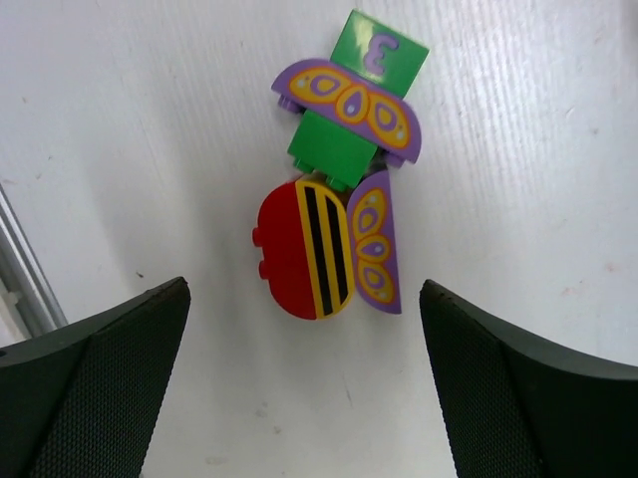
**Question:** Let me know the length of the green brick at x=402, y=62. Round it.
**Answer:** I'd put the green brick at x=402, y=62 at 0.03 meters.

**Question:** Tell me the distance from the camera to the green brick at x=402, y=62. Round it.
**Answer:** 0.14 meters from the camera.

